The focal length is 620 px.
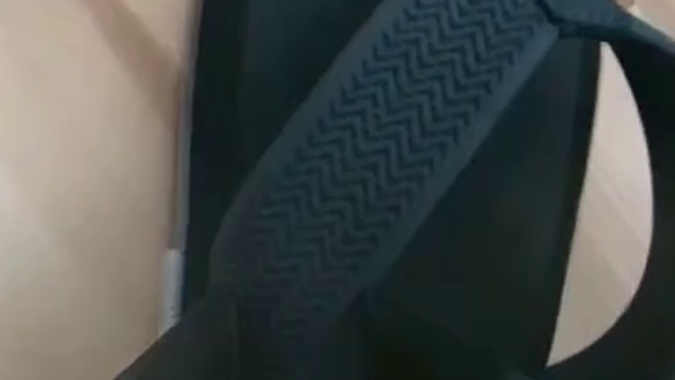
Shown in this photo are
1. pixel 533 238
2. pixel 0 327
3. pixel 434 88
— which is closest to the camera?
pixel 434 88

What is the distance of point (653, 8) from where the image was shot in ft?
0.73

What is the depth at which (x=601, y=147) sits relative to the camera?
0.21 metres

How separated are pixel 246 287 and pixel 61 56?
0.284 feet

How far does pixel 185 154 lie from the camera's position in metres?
0.15

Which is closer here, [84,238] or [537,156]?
[84,238]

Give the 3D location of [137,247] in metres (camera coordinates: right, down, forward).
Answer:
(-0.051, 0.015, 0.150)

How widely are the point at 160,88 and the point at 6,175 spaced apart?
0.04 meters

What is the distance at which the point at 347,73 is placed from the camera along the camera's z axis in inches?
4.22

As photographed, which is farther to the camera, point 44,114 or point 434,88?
point 44,114

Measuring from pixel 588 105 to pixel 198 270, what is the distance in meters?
0.13

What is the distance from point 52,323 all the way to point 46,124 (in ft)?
0.16

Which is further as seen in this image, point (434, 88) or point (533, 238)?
point (533, 238)

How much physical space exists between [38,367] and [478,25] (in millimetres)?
122

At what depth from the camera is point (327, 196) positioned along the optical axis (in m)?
0.10

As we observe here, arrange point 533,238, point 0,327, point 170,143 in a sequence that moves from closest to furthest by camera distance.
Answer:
1. point 0,327
2. point 170,143
3. point 533,238

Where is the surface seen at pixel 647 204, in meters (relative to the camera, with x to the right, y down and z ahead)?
(0.097, 0.005, 0.212)

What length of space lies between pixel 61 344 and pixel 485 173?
0.12 m

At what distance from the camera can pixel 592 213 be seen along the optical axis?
20.4cm

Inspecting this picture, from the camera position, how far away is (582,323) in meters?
0.20

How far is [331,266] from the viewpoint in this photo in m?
0.10

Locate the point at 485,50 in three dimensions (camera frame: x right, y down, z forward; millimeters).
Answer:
(25, -24, 113)

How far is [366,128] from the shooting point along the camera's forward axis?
107 millimetres
